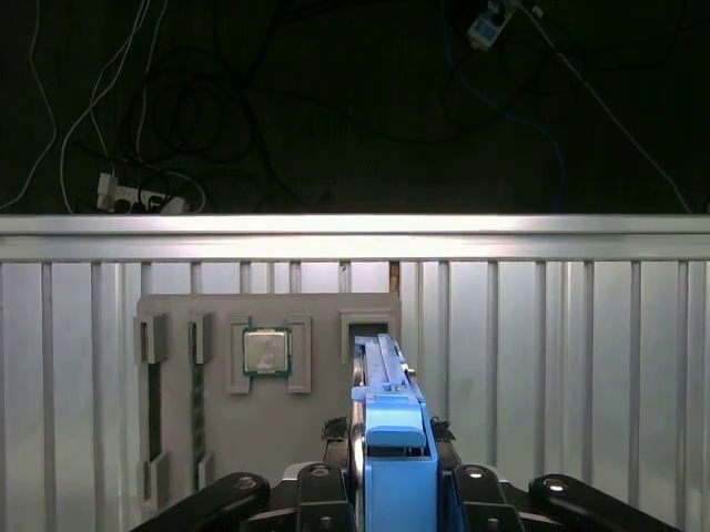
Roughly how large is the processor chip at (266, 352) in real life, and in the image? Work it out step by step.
Physical span ≈ 3.5 cm
Opposite edges: (266, 328), (266, 375)
Span in the image = 375 - 328 = 47 px
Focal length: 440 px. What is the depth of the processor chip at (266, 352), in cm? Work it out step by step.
Distance = focal length * physical span / span in the image = 440 * 3.5 / 47 = 32.8 cm
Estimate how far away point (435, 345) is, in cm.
35.3
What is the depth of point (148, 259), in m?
0.348
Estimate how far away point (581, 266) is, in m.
0.356
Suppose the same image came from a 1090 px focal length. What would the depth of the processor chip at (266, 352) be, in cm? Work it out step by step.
Distance = focal length * physical span / span in the image = 1090 * 3.5 / 47 = 81.2 cm
